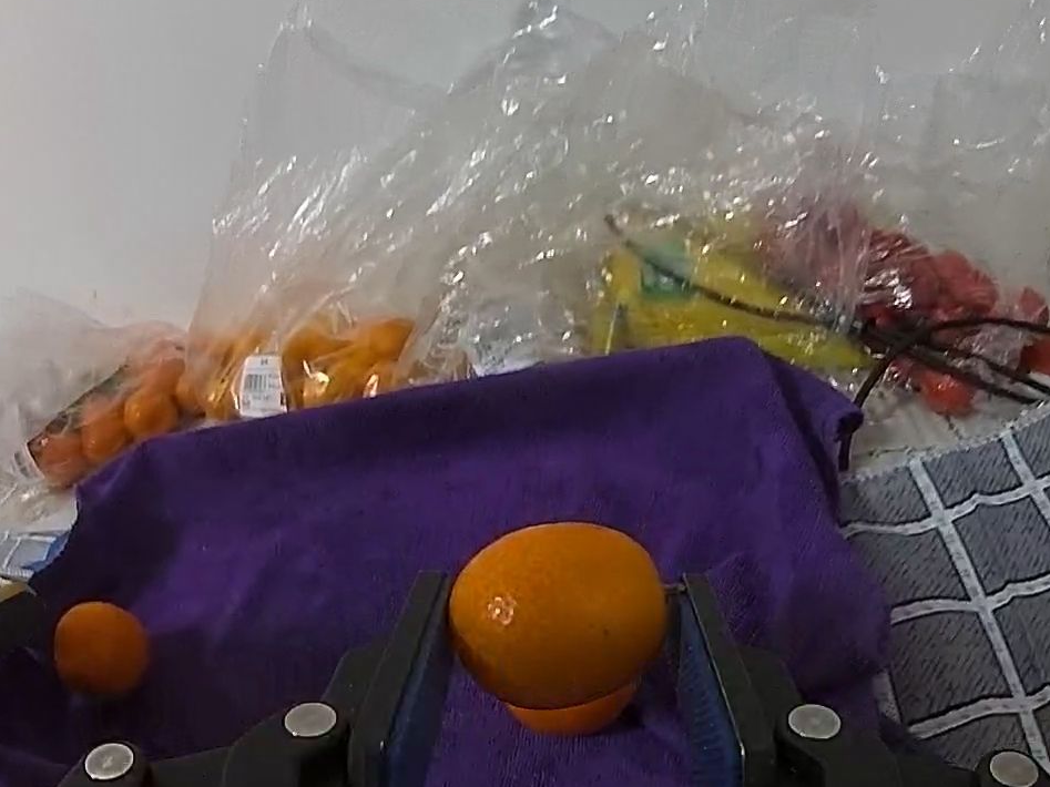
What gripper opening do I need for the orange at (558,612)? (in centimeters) My estimate is 3.6 centimeters.
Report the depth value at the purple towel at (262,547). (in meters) Roughly 0.290 meters.
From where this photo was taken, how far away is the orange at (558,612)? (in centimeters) Estimated at 10.6 centimeters.
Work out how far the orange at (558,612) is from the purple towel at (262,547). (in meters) I'd say 0.232 meters.
